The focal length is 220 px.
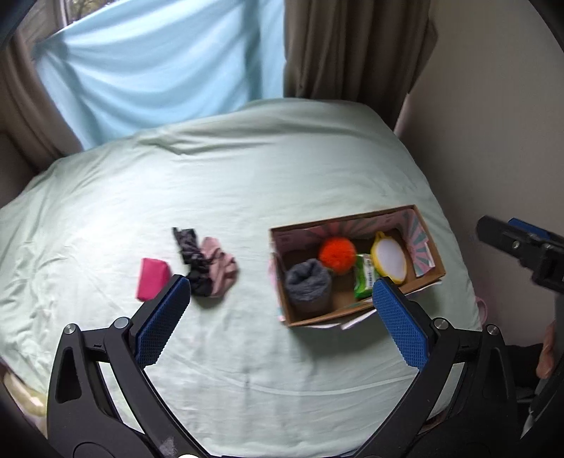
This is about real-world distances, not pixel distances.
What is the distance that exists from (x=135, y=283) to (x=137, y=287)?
12 millimetres

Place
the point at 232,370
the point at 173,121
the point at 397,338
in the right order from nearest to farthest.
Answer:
the point at 397,338, the point at 232,370, the point at 173,121

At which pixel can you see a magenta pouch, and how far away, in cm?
[152, 278], 37.5 cm

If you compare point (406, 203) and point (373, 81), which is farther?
point (373, 81)

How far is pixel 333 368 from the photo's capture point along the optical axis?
1.054 ft

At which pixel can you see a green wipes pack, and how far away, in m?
(365, 278), 0.370 m

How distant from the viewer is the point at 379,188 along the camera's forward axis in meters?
0.575

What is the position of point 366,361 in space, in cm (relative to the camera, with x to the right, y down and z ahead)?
(16.6, 27.1, 32.5)

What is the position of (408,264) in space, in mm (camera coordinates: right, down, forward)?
(276, 92, 396)

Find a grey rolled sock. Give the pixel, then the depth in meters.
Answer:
[308,284], 0.350 meters

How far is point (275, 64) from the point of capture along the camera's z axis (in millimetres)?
689

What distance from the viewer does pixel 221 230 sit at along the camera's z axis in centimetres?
48.5

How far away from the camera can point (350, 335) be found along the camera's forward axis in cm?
35.8

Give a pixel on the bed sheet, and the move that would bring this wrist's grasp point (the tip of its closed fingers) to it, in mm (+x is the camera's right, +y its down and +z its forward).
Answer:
[247, 183], offset (-87, -135, 434)

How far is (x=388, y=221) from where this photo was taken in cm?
40.8

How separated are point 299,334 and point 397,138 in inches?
28.32

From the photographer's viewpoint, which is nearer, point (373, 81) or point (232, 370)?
point (232, 370)

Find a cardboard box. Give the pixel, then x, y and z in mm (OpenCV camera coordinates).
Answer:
[432, 271], at (289, 96, 325)

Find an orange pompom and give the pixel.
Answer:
(337, 254)

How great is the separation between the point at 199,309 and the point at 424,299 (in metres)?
0.491

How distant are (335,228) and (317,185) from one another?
0.209 m

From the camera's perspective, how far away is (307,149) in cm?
64.6

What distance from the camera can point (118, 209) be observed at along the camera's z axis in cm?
50.3
